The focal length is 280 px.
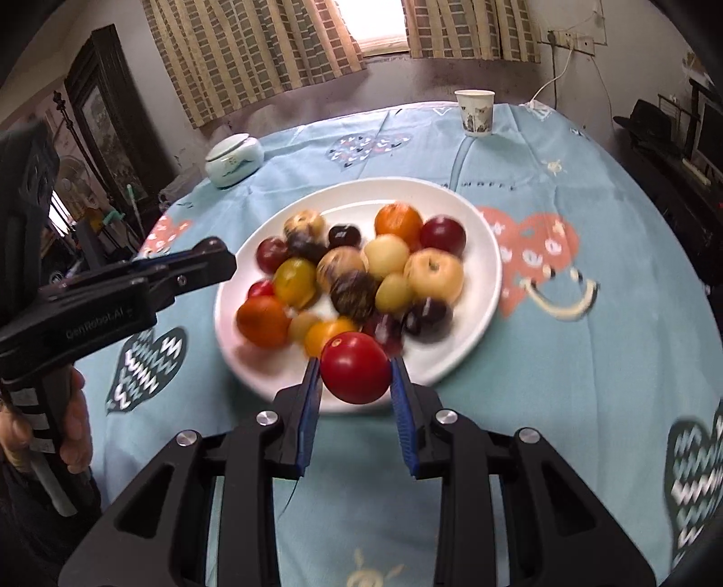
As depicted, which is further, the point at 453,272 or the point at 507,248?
the point at 507,248

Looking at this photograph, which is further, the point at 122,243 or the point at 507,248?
the point at 122,243

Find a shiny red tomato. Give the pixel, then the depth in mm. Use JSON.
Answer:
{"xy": [355, 368], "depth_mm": 107}

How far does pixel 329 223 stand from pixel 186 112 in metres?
1.335

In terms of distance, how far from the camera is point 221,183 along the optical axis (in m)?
0.510

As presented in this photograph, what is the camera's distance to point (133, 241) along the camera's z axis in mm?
1497

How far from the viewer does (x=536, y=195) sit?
0.264m

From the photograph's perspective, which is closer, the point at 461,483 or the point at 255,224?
the point at 461,483

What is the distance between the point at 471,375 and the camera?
0.580 ft

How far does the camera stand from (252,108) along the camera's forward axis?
1.019 meters

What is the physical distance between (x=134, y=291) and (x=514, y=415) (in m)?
0.215

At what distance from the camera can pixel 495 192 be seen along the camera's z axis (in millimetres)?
289

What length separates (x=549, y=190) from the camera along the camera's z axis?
0.863 feet

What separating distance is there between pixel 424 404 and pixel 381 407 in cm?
10.2

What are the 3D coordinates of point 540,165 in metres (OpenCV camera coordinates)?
(0.255, -0.181, 0.296)

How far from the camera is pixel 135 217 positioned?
1322mm

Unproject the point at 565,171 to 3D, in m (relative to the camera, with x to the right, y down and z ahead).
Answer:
(0.283, -0.169, 0.273)

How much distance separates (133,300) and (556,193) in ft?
1.280
